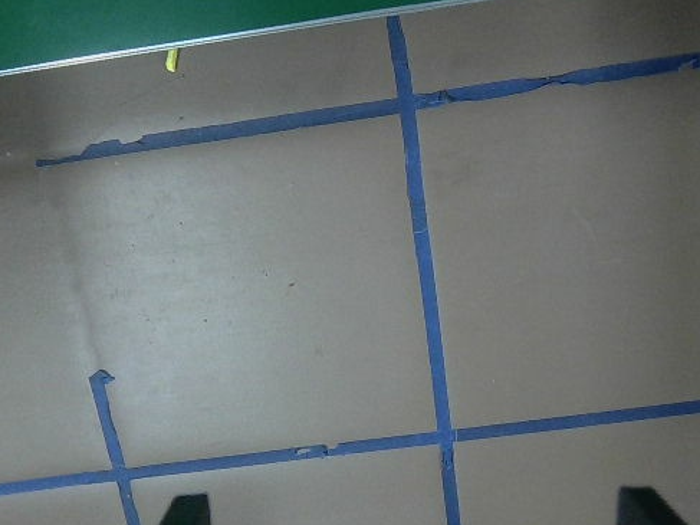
1. Estimate the real-world distance between pixel (69, 35) and pixel (143, 437). Round it.
~29 centimetres.
2. From where this photo was taken, how far away is pixel (371, 420)? Round it.
~49 centimetres.
3. Pixel (667, 340): less than 100 centimetres from camera?
Yes.
